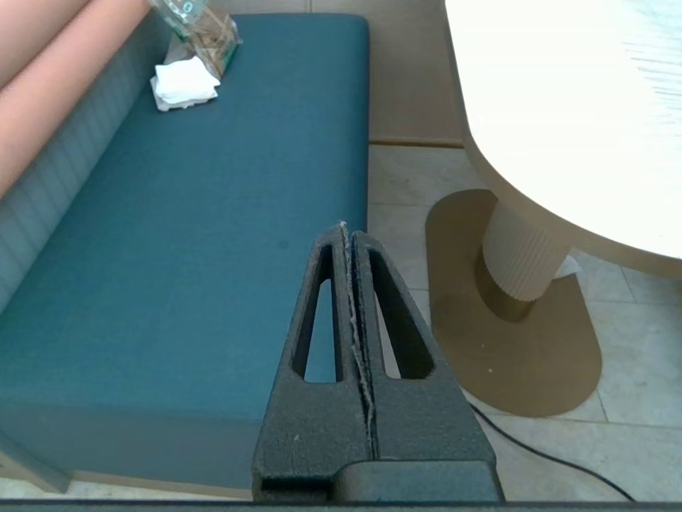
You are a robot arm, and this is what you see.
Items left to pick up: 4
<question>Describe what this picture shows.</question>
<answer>A dark gripper points over a blue-green padded bench, with a clear plastic bag and a white tissue at its far end and a pale rounded table on the right standing on a tiled floor.</answer>
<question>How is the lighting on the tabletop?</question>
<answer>Very bright, nearly washed out.</answer>
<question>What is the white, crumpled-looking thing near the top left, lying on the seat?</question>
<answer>It looks like a folded white tissue or napkin.</answer>
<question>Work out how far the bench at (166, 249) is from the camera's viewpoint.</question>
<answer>72.2 cm</answer>
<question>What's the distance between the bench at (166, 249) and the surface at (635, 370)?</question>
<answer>105.5 cm</answer>
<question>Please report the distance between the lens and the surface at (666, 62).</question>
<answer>53.1 cm</answer>
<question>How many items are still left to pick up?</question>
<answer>There are 4 items left to pick up.</answer>
